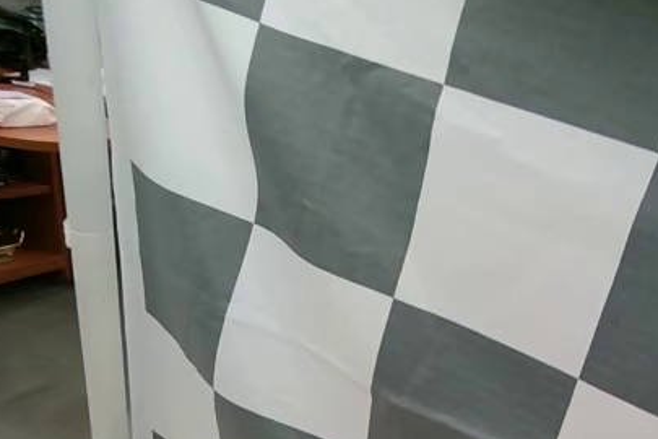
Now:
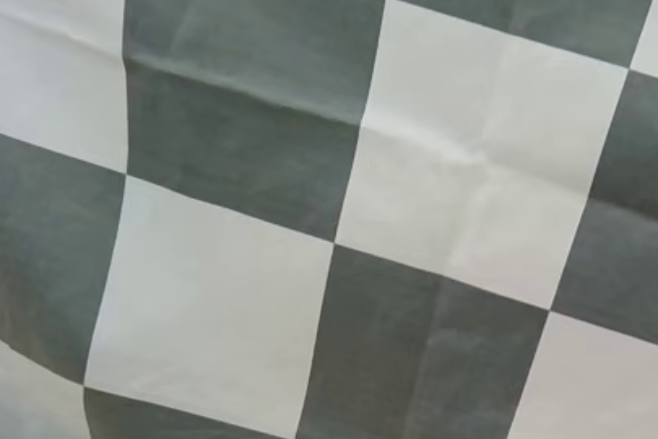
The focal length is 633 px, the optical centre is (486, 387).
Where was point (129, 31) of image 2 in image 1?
[377, 373]
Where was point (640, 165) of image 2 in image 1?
out of view
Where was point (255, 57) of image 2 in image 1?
[467, 406]
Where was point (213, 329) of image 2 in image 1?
out of view
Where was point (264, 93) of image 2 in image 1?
[470, 431]
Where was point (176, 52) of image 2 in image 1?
[409, 391]
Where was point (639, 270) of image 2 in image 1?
out of view
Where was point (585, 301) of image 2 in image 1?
out of view
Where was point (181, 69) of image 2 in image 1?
[411, 402]
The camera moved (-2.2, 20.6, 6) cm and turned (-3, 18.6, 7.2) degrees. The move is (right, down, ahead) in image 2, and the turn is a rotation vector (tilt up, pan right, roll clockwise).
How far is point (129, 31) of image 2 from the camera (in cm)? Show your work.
In image 1: (377, 373)
Lens distortion: small
Corrected for the turn = (377, 373) rotated by (3, -18.6, -7.2) degrees = (141, 365)
Disparity in y = 365 - 31 = 334 px
Pixels from centre = 365 - 387 = -22 px
Depth = (focal length * move down - pixels from centre * move ahead) / disparity = (633 * 20.6 - (-22) * 6) / 334 = (13039.8 - (-132)) / 334 = 13171.8 / 334 = 39.4 cm
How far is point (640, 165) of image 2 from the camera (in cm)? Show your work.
In image 1: out of view, so can't triangulate
Depth ≈ 38.3 cm
